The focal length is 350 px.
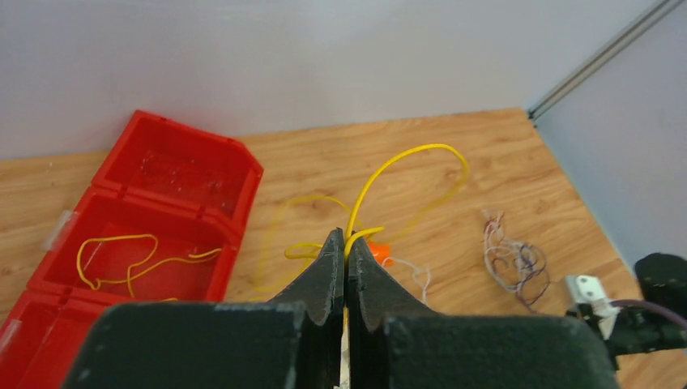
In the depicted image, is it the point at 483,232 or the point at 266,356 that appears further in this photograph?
the point at 483,232

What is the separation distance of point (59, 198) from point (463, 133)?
75.0 centimetres

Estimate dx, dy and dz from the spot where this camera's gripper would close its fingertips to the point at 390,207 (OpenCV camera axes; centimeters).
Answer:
(7.4, -0.1, 48.4)

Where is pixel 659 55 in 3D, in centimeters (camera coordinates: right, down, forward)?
(66.7, -30.7, 74.8)

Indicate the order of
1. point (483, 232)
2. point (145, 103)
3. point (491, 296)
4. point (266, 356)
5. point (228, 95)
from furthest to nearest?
point (483, 232) → point (491, 296) → point (228, 95) → point (145, 103) → point (266, 356)

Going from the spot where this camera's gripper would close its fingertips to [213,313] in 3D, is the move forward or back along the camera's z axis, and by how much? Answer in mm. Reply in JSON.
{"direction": "back", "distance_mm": 116}

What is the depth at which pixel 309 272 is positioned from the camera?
0.318 ft

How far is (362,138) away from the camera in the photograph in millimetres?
685

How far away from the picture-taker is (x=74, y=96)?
40.6 centimetres

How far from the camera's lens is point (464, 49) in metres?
0.618

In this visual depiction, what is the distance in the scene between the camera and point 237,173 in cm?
53.5

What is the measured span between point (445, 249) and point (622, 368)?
417 mm

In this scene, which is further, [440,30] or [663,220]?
[663,220]

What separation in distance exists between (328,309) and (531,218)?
79.6cm

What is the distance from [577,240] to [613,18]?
47.3cm

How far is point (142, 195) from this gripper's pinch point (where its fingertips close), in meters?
0.354

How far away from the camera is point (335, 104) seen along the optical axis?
614mm

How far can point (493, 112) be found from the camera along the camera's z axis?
895 mm

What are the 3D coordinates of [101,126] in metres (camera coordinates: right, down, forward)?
(-0.329, -0.094, 0.460)

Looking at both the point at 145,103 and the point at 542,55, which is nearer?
the point at 145,103

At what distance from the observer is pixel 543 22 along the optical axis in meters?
0.632

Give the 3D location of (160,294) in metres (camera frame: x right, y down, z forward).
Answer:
(-0.238, 0.121, 0.435)

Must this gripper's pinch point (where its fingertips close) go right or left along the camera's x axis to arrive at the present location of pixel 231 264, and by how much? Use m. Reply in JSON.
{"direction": "left", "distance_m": 0.152}

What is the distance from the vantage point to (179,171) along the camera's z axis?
514mm

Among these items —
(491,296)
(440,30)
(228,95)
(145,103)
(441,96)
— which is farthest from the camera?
(441,96)

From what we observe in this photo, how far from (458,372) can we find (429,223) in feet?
2.083

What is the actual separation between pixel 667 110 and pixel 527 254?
0.452 m
